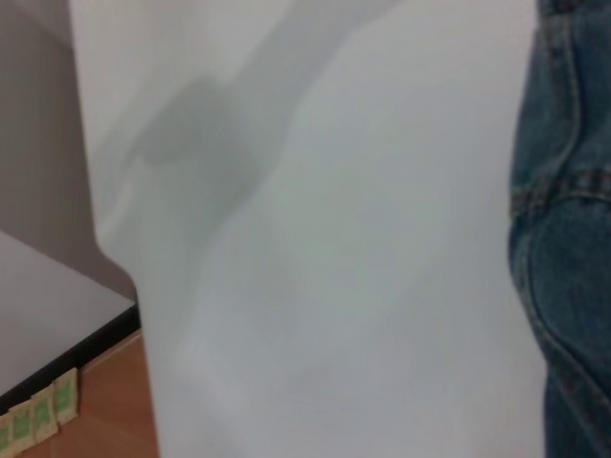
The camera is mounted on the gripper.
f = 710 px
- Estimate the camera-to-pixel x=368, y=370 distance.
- 296 mm
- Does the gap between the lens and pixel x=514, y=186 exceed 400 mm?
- No
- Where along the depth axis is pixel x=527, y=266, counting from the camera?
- 278 mm
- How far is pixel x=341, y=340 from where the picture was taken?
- 309 mm
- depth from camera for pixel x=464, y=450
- 261 mm
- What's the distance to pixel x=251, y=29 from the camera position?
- 448 mm
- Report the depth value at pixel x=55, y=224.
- 1287 mm
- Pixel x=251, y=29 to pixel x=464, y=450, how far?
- 293 mm
